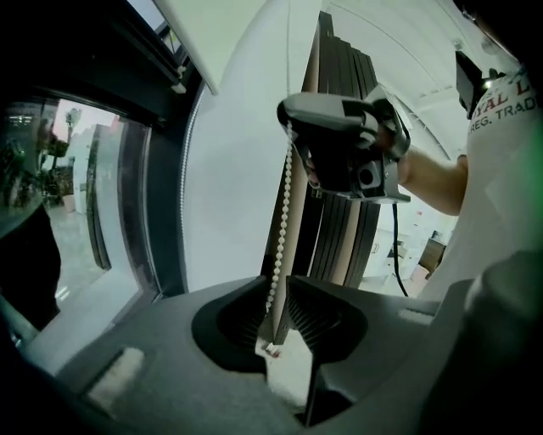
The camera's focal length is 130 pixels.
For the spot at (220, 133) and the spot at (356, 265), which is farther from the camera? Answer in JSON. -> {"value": "spot at (356, 265)"}
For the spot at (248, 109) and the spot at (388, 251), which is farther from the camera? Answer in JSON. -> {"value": "spot at (388, 251)"}
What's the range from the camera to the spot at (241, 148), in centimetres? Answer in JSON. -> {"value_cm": 28.3}
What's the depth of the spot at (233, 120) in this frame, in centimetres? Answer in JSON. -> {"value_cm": 26.0}
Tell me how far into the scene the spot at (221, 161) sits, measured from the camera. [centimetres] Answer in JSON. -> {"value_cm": 28.7}
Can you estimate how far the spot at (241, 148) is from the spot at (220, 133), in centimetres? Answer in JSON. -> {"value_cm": 6.5}
